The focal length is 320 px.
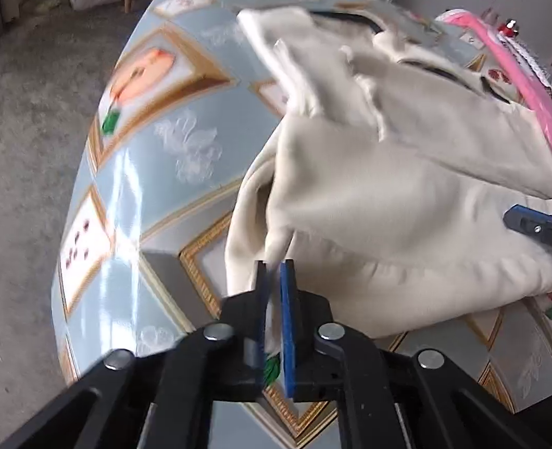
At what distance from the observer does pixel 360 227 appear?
173 millimetres

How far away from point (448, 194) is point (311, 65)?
0.502ft

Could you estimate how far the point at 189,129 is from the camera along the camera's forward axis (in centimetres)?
19.9

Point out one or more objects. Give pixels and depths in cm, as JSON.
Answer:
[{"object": "worktop", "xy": [146, 151], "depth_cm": 18.8}]

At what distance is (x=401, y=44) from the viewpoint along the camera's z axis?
341 millimetres

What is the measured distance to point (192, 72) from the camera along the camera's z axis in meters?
0.229

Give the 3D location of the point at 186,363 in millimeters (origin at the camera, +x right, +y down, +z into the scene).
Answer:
(-21, 33, 69)

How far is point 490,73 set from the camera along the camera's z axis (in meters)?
0.493

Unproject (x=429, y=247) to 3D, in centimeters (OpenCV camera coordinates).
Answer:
(10.1, 1.7, 19.5)

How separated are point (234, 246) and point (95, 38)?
46.14 inches

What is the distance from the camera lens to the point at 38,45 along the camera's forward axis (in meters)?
0.784

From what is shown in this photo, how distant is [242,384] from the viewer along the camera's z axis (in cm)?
7.0

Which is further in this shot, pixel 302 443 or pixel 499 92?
pixel 499 92

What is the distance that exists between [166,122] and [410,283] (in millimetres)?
185

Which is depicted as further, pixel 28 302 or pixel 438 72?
pixel 28 302

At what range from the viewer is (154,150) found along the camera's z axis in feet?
0.618

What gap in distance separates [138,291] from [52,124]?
81.5 cm

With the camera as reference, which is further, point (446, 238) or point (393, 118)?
point (393, 118)
